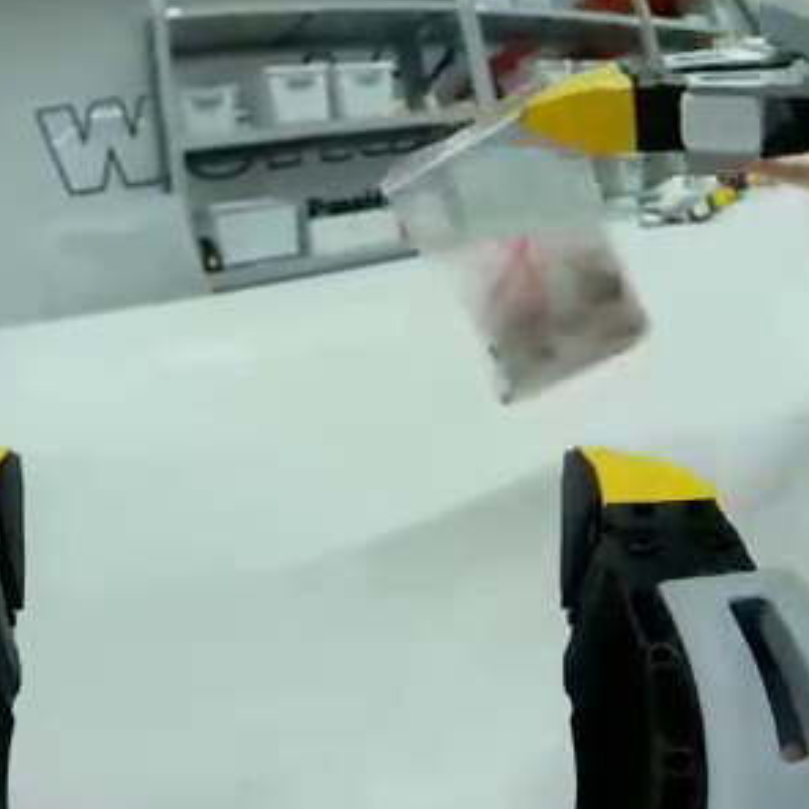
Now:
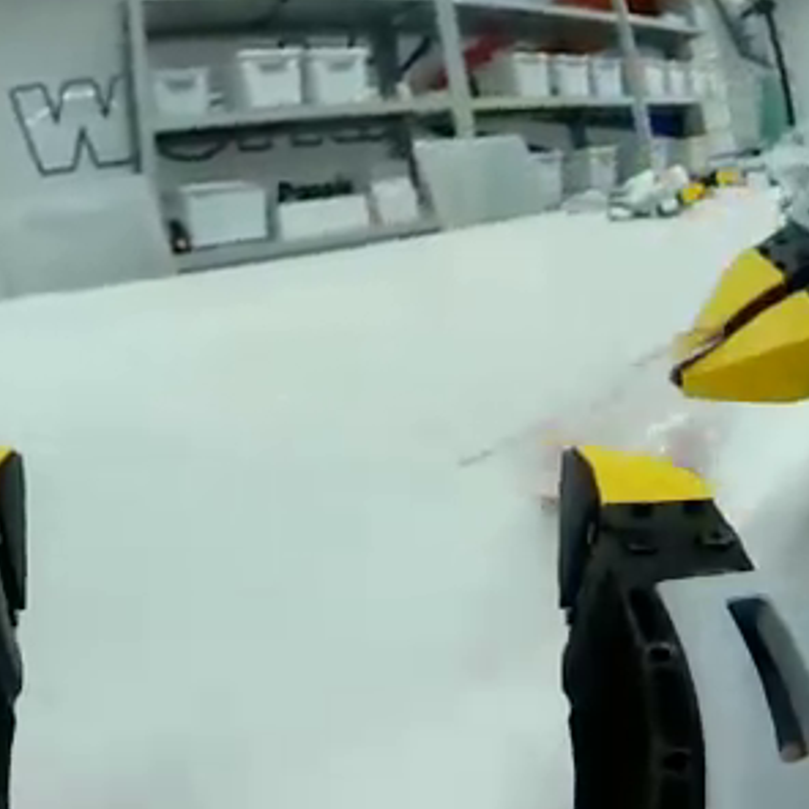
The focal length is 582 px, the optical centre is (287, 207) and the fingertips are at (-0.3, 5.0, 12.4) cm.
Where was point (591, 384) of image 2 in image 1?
[623, 393]
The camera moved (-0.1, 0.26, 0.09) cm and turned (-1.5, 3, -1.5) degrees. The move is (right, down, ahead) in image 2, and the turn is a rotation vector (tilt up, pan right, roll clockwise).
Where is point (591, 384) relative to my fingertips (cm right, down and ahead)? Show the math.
Same point in image 1: (623, 393)
Lens distortion: too large to triangulate
Depth by eye ~ 29.3 cm
Right of the camera ~ 17.7 cm
Down from the camera ~ 10.2 cm
Offset = (right, down, depth) - fingertips = (17.7, 10.2, 29.3) - (-0.3, 5.0, 12.4) = (18.0, 5.2, 16.9) cm
If I closed now, would that point be between the fingertips? no
